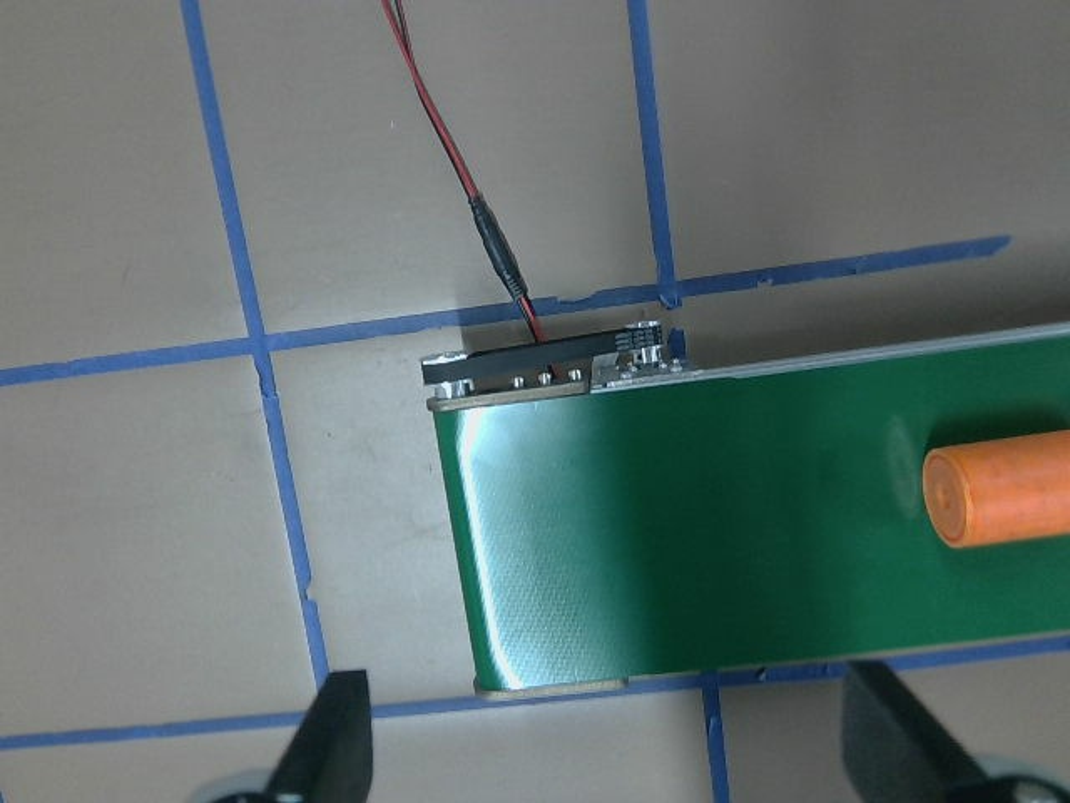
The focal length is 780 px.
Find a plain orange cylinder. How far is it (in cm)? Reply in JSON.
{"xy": [993, 492], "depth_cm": 34.8}
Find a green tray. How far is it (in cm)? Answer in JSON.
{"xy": [719, 519], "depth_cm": 38.6}
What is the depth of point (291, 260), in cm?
44.6
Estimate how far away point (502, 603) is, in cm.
40.0
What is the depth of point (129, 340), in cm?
46.0
